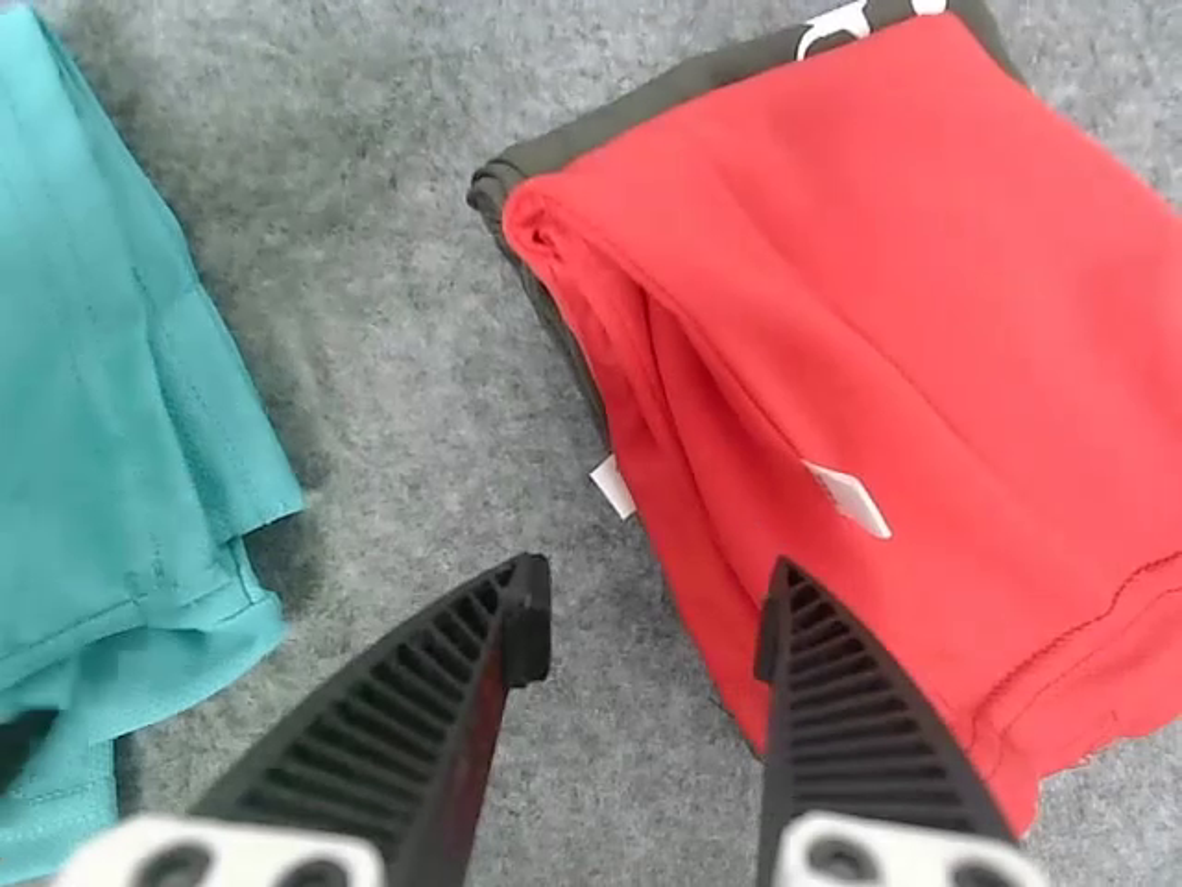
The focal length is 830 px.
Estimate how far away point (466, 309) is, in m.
0.217
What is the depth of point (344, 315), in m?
0.214
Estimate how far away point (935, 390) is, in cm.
17.8
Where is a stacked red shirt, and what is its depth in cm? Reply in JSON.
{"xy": [889, 278], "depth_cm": 18.2}
